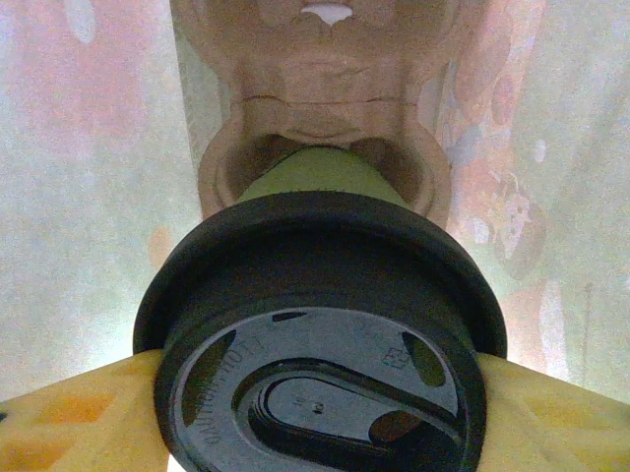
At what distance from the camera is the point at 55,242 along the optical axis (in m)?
0.235

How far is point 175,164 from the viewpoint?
20.7cm

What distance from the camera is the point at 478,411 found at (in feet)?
0.260

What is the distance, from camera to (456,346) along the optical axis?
7.2 cm

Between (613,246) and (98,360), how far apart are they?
34.6 cm

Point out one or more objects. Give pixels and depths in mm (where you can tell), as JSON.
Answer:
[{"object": "takeout coffee", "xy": [320, 334], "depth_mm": 77}, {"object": "brown pulp holder", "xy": [320, 118]}]

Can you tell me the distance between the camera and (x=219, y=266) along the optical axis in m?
0.082

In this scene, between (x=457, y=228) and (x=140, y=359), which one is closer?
(x=140, y=359)

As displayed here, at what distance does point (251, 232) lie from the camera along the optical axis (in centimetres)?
8.0

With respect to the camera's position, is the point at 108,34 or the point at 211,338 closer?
the point at 211,338

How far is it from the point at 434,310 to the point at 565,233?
0.179 meters

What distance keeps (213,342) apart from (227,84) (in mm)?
144

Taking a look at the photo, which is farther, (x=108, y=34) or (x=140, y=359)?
(x=108, y=34)

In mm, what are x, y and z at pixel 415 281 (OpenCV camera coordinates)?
(21, 9, 78)

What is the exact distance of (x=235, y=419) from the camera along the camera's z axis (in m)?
0.084

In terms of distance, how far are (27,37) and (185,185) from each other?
0.315 feet

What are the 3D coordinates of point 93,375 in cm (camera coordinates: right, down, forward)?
(-4.5, 2.8, 7.8)

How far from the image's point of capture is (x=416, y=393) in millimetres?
81
